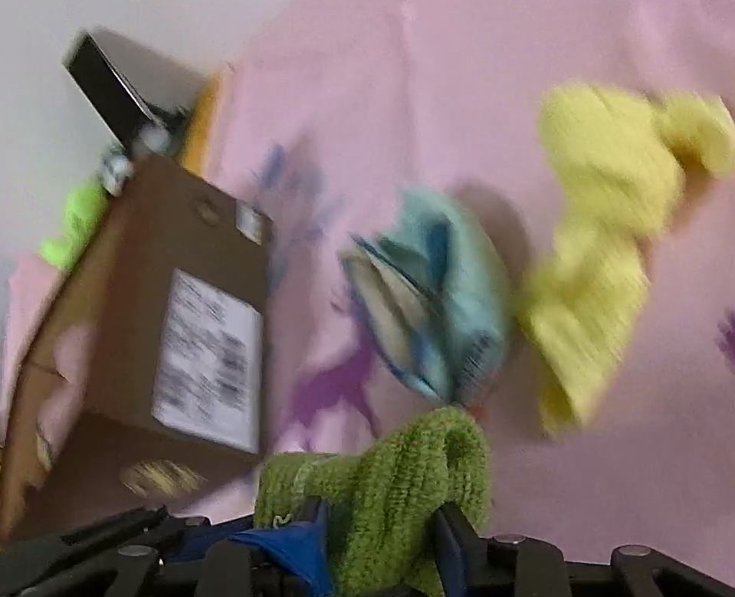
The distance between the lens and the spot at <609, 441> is 0.165 m.
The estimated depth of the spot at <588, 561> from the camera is 0.153 m.
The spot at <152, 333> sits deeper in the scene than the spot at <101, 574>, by 0.211 m.
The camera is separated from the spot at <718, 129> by 0.158 m.
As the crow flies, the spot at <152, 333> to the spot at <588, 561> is 0.234 m.
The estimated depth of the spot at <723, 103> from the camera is 0.170 m.
